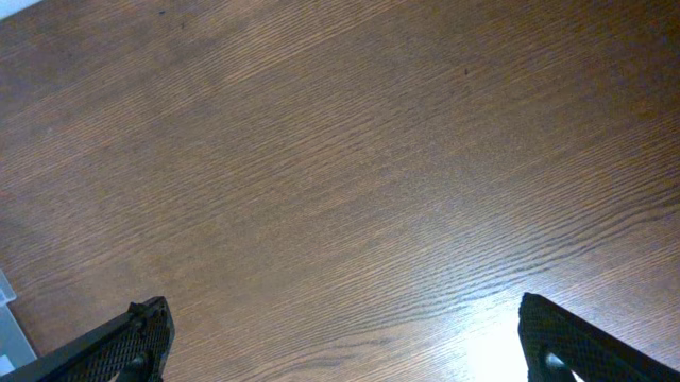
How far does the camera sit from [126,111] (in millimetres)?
319

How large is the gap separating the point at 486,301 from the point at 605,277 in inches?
4.26

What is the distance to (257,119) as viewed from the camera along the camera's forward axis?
1.034 feet

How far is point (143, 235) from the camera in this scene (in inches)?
12.54

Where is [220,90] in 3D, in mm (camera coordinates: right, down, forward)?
(-107, -91, 316)

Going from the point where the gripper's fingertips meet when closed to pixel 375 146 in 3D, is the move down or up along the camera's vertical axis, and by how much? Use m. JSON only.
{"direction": "up", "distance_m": 0.073}

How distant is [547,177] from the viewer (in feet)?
1.006

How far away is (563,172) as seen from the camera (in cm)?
30.6

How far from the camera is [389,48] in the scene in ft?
1.021

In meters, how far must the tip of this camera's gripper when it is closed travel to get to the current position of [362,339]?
0.240

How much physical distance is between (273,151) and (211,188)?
6.6 centimetres

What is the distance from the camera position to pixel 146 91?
0.319 meters

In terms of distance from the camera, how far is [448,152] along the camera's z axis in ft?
1.015

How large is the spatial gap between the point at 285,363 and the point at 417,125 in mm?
248

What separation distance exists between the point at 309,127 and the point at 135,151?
0.539ft

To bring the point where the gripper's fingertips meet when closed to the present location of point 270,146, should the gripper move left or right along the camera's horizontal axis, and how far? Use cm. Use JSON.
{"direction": "left", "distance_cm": 6.0}

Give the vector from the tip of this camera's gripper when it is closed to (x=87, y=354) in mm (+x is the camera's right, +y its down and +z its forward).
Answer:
(-49, -2, -28)

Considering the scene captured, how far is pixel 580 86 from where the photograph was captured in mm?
306

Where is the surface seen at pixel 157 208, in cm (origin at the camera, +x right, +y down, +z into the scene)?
(-16.6, 1.8, 31.8)

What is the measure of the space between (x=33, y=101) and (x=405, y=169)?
354 millimetres

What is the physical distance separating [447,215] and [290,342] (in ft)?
0.601

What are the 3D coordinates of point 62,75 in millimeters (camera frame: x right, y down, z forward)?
(-259, -107, 321)
